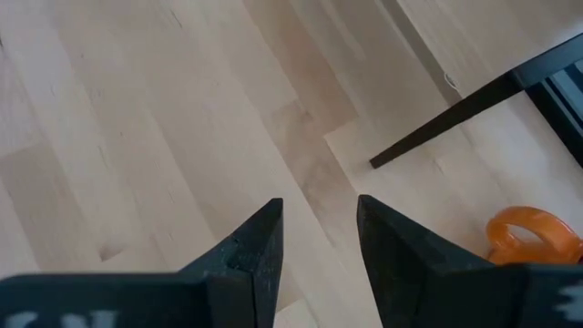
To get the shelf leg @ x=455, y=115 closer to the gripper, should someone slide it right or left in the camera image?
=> left
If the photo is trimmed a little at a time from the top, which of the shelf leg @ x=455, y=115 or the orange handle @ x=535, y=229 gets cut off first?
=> the shelf leg
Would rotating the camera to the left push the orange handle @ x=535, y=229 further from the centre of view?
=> yes
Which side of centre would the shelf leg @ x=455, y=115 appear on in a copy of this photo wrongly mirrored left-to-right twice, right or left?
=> right
